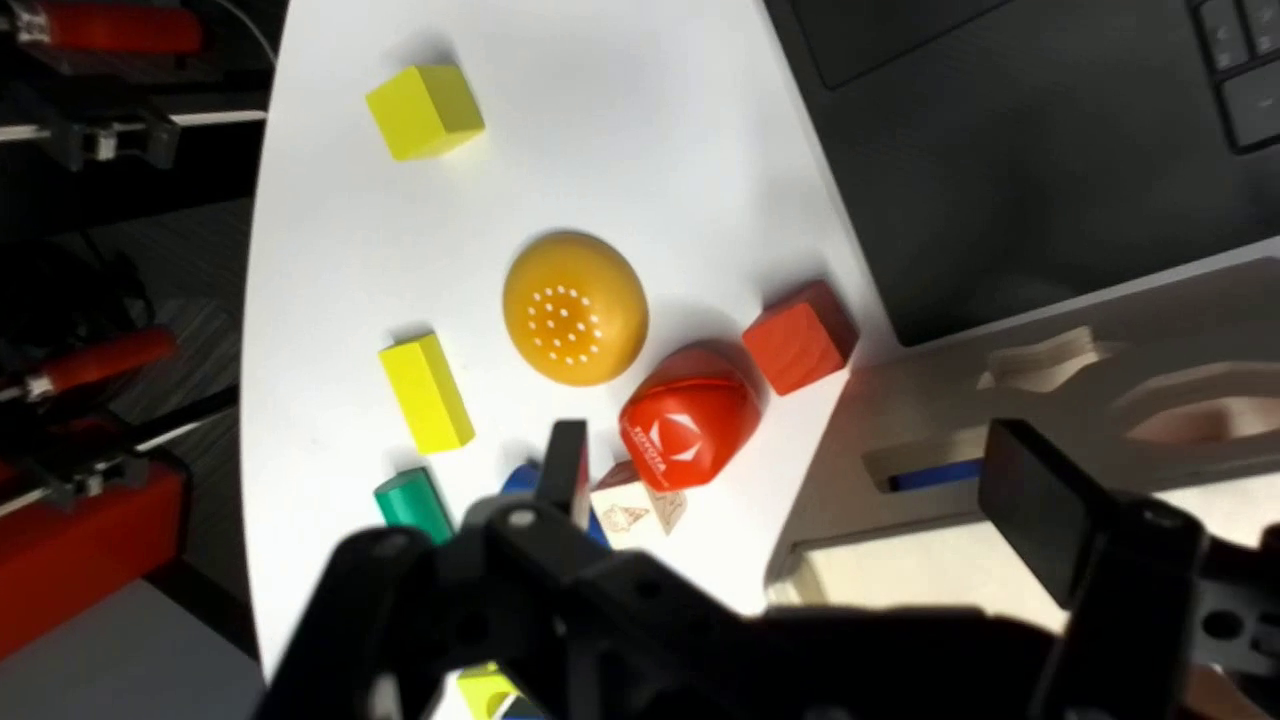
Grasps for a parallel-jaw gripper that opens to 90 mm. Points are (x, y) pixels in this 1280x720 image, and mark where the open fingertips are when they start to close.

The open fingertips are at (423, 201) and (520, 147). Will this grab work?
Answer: No

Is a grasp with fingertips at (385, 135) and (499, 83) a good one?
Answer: Yes

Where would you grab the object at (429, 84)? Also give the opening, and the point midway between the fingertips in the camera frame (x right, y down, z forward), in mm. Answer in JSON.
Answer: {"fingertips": [[416, 48], [475, 167]], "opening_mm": 52, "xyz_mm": [-83, -106, 306]}

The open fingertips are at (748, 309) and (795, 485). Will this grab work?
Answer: No

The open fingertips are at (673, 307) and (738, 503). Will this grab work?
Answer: Yes

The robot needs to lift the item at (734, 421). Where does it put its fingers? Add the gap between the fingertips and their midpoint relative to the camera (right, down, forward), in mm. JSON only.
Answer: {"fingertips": [[636, 350], [763, 462]], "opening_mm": 68, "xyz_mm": [21, 17, 297]}

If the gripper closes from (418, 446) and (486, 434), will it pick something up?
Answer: Yes

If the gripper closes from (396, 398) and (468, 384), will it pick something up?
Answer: Yes

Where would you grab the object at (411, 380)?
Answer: [[388, 392], [468, 364]]

